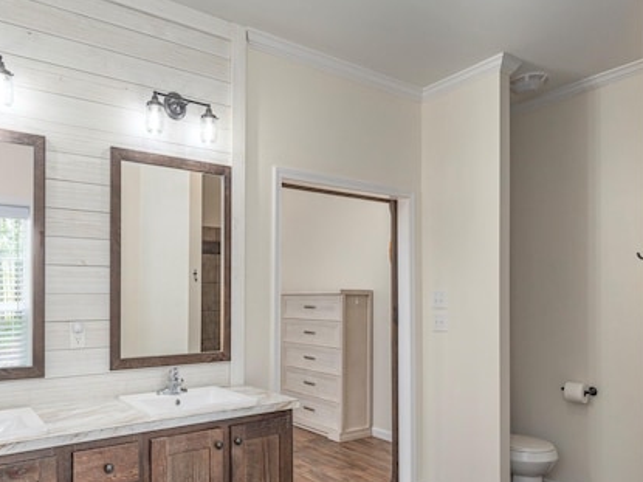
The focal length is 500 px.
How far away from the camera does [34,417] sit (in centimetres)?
175

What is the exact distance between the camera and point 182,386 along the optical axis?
2.36 m

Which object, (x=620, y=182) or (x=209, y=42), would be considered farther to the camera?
(x=620, y=182)

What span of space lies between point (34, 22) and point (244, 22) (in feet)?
3.56

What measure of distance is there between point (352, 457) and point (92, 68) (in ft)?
11.6

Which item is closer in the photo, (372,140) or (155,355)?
(155,355)

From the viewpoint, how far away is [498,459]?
10.2 ft

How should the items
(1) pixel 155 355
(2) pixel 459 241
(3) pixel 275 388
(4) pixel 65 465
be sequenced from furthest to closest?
1. (2) pixel 459 241
2. (3) pixel 275 388
3. (1) pixel 155 355
4. (4) pixel 65 465

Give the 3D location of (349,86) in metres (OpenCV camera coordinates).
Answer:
(0.16, -0.99, 3.41)

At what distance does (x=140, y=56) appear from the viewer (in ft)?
8.16

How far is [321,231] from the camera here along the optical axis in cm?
561

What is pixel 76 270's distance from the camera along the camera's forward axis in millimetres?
2154

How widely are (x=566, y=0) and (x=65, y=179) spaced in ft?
8.46

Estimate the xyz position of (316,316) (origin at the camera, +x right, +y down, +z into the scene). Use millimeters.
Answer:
(-60, 767, 4981)

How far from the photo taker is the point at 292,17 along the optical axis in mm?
2802

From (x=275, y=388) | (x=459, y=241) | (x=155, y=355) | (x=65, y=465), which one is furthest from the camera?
(x=459, y=241)

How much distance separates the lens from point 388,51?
3242 millimetres

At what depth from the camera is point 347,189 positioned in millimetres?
3354

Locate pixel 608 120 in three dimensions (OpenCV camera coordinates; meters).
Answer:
(1.87, -0.78, 3.68)

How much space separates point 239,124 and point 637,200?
257 centimetres

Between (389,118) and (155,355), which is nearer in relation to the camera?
(155,355)

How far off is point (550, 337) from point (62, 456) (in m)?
3.37

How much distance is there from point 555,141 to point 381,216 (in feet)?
5.04
